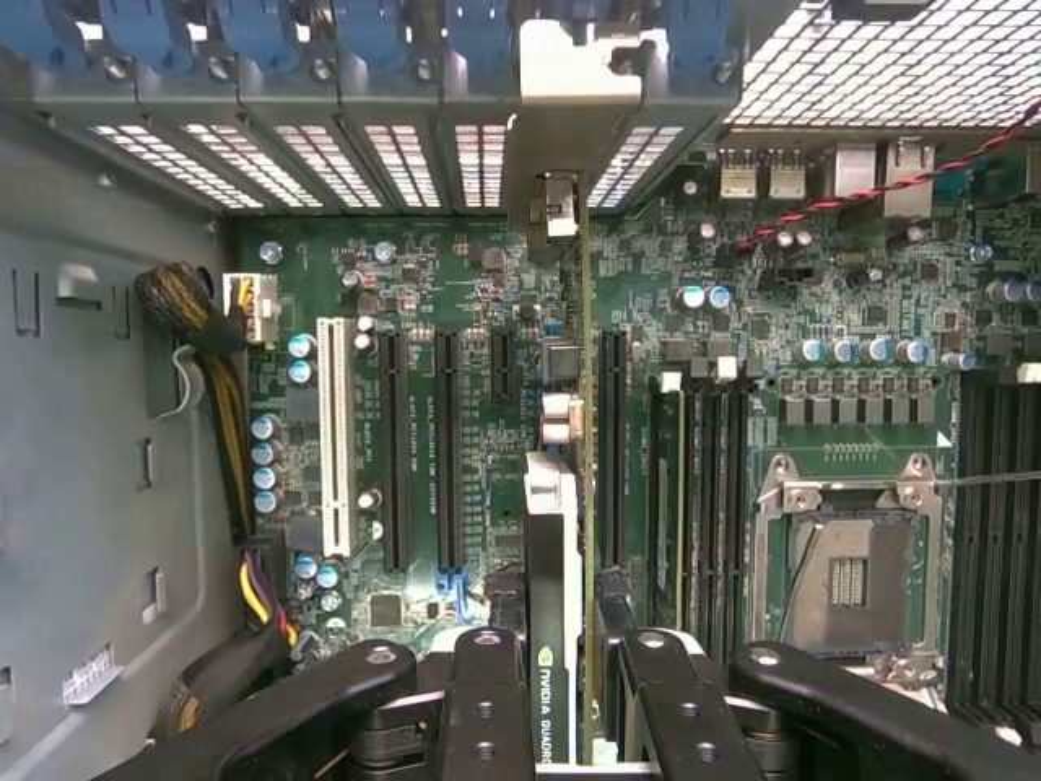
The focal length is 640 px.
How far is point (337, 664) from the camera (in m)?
0.10
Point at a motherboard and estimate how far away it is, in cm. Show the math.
Position in the image: (778, 375)
Edges: (254, 447), (958, 430)
Span in the image = sqrt((958 - 254)^2 + (447 - 430)^2) = 704 px
Actual span: about 27.0 cm
Distance = focal length * actual span / span in the image = 640 * 27.0 / 704 = 24.5 cm
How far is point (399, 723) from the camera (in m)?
0.09
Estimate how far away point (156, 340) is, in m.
0.19
